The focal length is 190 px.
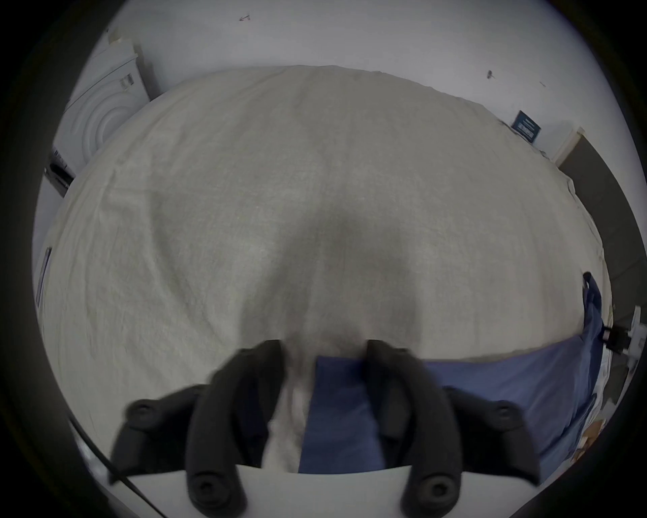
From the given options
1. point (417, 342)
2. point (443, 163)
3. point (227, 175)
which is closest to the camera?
point (417, 342)

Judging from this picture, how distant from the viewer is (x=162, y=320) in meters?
0.109

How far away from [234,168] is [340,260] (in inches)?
5.64

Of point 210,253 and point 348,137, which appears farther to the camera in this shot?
point 348,137

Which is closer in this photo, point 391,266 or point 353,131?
point 391,266

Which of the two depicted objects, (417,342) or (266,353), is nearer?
(266,353)

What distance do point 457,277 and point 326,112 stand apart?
0.868ft

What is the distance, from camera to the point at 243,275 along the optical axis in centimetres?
12.6

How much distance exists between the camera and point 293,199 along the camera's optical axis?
0.496 ft

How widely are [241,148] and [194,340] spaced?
198 millimetres

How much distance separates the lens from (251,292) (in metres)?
0.122

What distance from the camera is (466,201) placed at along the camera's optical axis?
0.539 feet

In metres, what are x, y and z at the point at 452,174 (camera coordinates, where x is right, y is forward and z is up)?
(0.154, 0.181, 0.103)

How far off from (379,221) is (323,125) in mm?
156

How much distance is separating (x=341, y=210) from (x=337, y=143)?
0.096 m

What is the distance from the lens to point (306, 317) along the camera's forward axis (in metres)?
0.117

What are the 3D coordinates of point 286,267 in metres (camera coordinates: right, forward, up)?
(-0.026, 0.129, -0.006)

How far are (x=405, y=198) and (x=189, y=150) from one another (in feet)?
0.888

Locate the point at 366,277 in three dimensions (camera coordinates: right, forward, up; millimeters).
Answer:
(29, 129, -12)

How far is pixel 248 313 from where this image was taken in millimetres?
116

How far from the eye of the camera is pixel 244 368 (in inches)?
2.77

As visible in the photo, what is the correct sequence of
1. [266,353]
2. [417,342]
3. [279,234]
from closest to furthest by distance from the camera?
[266,353]
[417,342]
[279,234]

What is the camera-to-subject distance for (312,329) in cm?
11.4
